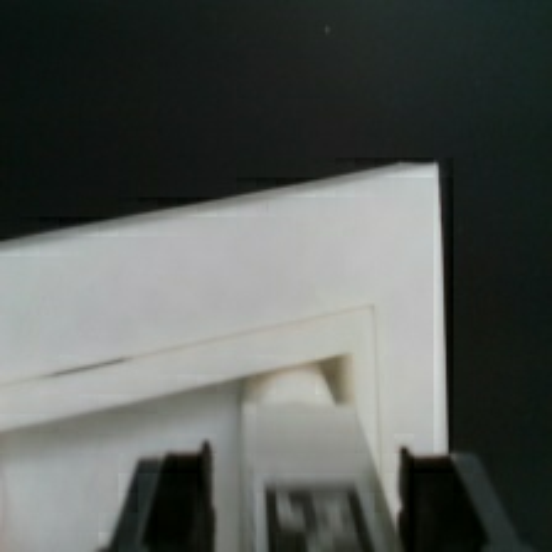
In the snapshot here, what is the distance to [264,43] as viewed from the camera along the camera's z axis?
0.427 feet

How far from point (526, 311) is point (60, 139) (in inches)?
6.59

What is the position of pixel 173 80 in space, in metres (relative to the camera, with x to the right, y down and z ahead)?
(-0.035, -0.036, 0.129)

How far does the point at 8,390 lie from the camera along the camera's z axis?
0.105 meters

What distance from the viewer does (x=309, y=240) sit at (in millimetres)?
108

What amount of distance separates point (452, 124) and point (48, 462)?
0.154 metres

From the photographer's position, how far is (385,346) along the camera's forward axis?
112 millimetres

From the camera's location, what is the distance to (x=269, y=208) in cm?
10.7

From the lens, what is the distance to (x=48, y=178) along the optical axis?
0.422ft

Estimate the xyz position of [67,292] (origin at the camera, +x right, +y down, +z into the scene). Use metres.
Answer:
(-0.057, 0.003, 0.105)

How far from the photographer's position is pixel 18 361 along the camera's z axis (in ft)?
0.345

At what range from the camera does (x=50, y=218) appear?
0.426 ft

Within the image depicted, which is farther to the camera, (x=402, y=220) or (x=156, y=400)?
(x=156, y=400)

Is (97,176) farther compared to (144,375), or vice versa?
(97,176)

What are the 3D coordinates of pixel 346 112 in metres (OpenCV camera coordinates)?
(0.023, -0.031, 0.134)

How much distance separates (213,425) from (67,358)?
0.049 metres

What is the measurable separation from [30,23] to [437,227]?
131 mm

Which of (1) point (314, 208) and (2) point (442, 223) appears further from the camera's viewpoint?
(2) point (442, 223)

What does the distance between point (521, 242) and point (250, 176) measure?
0.100 metres

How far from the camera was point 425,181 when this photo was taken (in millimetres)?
110
